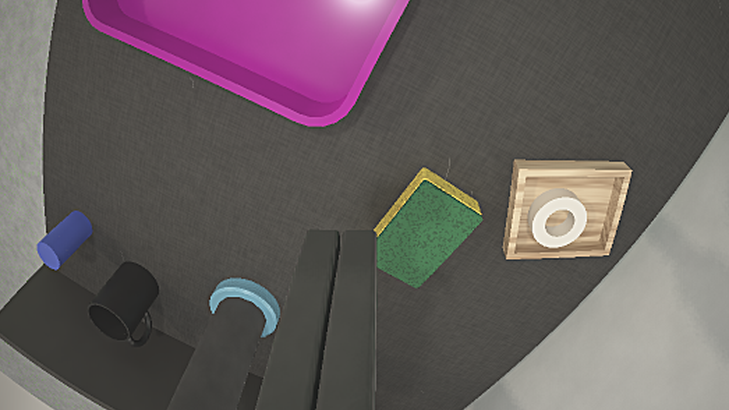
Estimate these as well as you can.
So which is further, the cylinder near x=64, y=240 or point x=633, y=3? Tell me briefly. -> The cylinder near x=64, y=240, I'd say.
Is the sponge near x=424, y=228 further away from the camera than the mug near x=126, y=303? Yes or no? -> No
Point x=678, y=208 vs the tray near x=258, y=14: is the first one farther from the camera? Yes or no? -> Yes
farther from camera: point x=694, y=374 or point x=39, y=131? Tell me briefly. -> Point x=39, y=131, I'd say.
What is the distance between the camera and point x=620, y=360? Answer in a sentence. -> It's roughly 35.8 cm from the lens.
